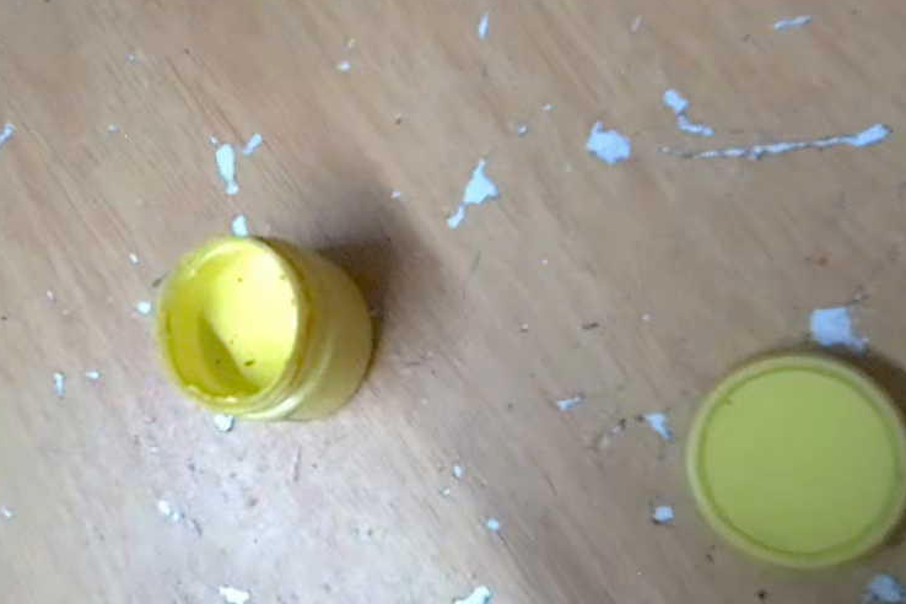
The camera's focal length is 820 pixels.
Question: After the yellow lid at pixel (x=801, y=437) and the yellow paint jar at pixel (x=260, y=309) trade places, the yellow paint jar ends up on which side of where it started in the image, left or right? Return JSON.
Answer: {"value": "right"}

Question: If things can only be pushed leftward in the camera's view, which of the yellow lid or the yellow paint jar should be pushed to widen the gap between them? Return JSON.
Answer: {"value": "the yellow paint jar"}

